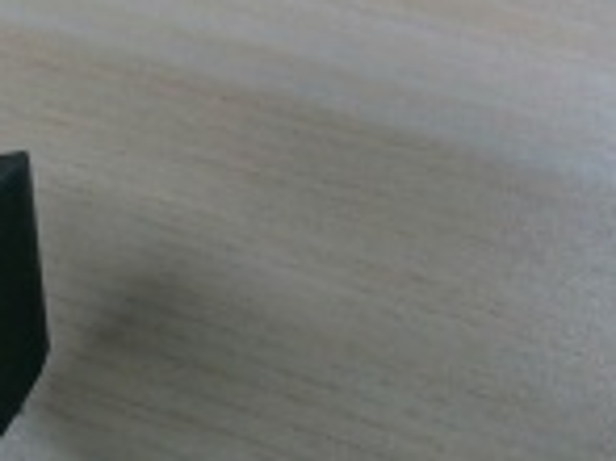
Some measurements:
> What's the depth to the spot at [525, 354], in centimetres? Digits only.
10
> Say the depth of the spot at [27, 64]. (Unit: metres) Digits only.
0.12
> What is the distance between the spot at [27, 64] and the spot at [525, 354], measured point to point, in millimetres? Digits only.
74
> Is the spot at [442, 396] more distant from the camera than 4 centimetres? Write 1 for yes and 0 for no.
1
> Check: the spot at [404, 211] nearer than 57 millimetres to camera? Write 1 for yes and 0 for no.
0
